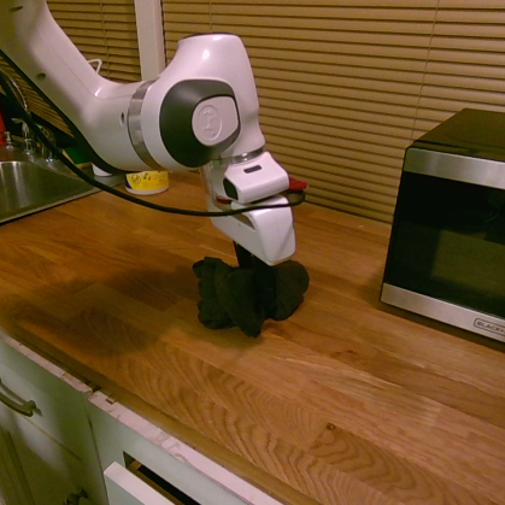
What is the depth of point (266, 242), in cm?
53.6
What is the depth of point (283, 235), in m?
0.541
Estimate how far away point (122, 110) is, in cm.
48.5
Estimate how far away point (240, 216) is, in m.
0.599
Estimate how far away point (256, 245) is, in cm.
57.4
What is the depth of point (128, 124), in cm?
48.1
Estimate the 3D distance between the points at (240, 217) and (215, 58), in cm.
18.5
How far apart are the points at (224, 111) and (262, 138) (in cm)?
8.9
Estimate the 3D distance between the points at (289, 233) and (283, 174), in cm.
6.6
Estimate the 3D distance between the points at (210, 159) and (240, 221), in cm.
11.8
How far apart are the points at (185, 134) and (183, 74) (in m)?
0.063
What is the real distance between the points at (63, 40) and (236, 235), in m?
0.293
